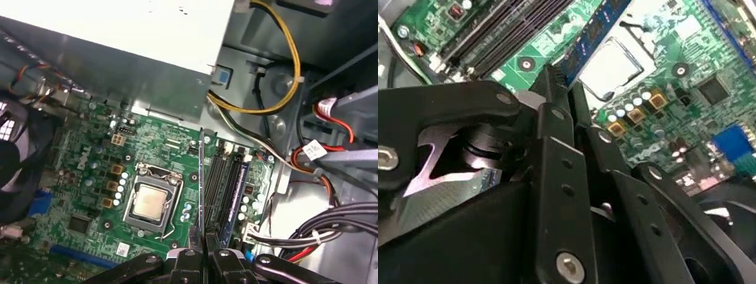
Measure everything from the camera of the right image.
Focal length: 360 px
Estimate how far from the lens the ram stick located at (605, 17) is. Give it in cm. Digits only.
15.6
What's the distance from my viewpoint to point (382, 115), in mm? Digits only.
80
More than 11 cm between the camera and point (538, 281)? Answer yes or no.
No.
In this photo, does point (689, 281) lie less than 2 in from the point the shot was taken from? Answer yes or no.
No.
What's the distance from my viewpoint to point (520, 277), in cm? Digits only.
6.8
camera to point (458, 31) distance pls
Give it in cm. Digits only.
22.9
